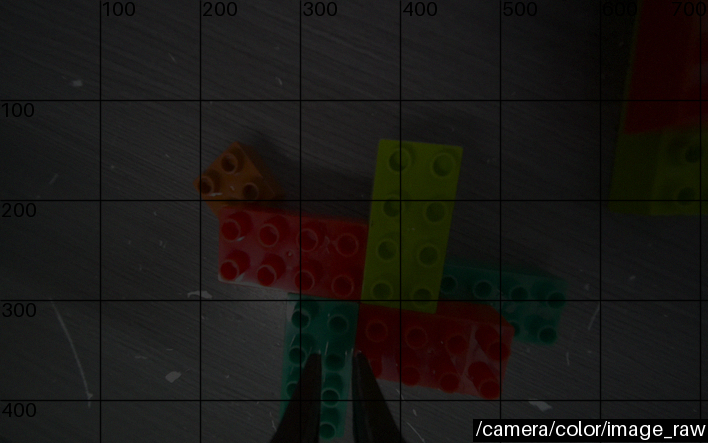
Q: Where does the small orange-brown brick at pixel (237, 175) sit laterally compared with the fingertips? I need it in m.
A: left by 0.053 metres
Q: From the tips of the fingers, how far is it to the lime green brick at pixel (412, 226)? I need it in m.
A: 0.056 metres
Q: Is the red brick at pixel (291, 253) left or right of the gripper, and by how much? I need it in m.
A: left by 0.022 metres
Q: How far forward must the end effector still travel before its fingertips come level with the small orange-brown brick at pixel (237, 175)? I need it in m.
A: 0.057 metres
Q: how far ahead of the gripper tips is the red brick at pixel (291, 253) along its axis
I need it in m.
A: 0.028 metres
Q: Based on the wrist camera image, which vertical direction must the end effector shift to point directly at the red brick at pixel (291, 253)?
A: up
